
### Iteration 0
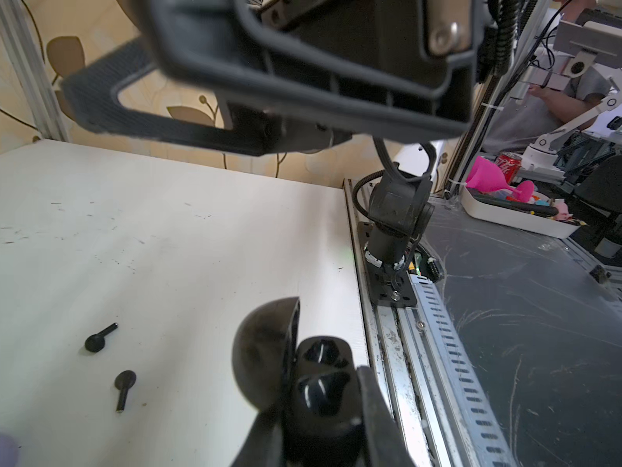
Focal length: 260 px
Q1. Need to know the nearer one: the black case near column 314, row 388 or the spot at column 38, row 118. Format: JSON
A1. {"value": "black case near column 314, row 388"}

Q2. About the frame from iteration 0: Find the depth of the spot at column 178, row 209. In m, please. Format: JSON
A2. {"value_m": 0.489}

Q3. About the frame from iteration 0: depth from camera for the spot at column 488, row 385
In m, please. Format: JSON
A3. {"value_m": 0.296}


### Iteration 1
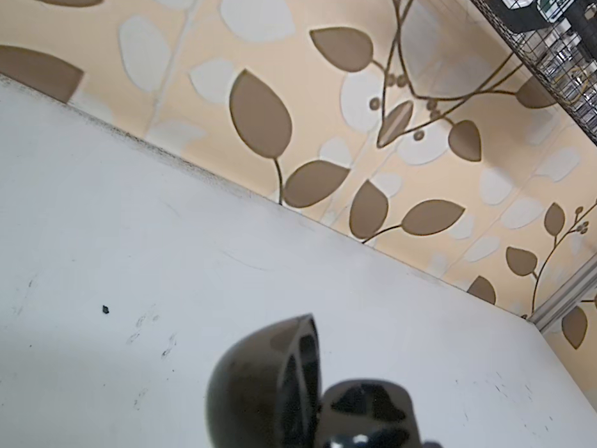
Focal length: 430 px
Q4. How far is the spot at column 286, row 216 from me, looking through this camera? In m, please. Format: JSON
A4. {"value_m": 0.599}

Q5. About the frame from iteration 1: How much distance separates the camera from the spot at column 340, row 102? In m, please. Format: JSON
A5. {"value_m": 0.575}


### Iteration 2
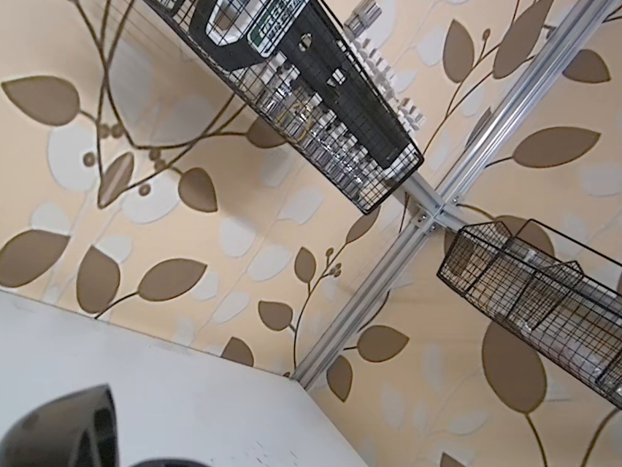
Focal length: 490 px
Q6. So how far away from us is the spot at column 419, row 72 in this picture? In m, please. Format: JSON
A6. {"value_m": 0.857}

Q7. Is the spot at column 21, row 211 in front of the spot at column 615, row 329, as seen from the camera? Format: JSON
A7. {"value": true}

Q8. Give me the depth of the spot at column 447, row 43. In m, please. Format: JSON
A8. {"value_m": 0.869}

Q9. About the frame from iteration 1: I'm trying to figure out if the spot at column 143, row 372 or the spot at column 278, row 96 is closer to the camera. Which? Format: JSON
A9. {"value": "spot at column 143, row 372"}

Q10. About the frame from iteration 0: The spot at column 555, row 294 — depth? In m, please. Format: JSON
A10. {"value_m": 0.444}

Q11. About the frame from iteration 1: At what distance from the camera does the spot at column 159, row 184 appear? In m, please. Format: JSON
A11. {"value_m": 0.488}

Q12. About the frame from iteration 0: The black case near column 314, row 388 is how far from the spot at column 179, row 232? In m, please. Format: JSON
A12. {"value_m": 0.428}

